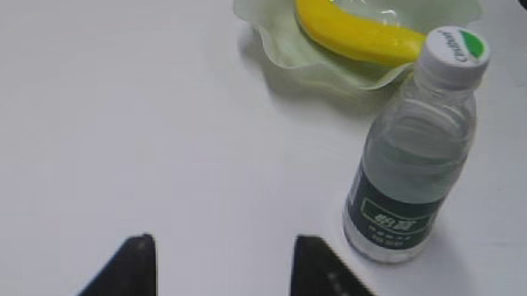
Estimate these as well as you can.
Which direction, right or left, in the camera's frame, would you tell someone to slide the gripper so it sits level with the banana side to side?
right
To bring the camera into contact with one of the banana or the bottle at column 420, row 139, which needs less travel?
the bottle
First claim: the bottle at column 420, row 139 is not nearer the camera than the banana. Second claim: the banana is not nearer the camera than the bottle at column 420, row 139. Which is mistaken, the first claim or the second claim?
the first claim
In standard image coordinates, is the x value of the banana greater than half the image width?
yes
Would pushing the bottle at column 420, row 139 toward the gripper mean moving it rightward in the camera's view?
no
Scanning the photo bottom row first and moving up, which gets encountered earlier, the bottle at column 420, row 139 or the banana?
the bottle
